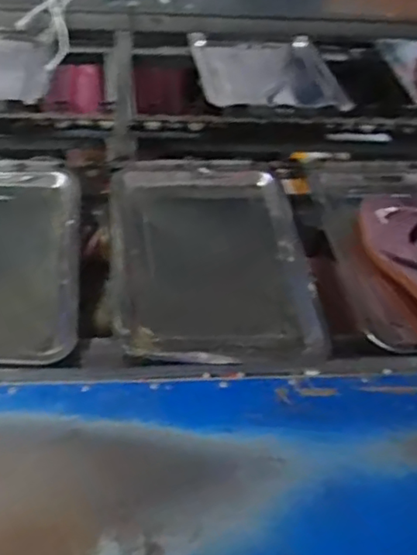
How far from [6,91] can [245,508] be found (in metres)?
0.912

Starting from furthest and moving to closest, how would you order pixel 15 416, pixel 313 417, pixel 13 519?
1. pixel 313 417
2. pixel 15 416
3. pixel 13 519

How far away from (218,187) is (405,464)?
465 millimetres

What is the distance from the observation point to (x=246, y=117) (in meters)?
1.079

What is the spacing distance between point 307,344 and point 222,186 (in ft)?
0.927

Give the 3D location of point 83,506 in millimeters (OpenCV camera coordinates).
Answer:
(-135, 247, 608)

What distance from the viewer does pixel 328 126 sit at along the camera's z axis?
1.226 m

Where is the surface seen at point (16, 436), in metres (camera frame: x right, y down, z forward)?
(-0.218, 0.182, 0.640)

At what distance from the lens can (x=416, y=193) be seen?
1.039m

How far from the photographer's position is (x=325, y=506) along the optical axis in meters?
0.670

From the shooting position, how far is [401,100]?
1.408 meters

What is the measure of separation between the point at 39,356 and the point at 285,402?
1.013ft

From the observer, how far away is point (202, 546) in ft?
1.977

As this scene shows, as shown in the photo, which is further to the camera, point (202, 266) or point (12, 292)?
point (202, 266)

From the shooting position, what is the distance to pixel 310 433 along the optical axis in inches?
28.26

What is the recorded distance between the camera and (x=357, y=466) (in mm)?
708

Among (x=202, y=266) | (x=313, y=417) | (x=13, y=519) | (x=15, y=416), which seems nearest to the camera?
(x=13, y=519)

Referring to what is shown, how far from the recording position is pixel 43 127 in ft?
3.284

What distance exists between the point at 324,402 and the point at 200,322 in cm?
19.0

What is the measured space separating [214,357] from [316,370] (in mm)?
148

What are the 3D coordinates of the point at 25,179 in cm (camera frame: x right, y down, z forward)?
(-28.0, -15.0, 87.2)
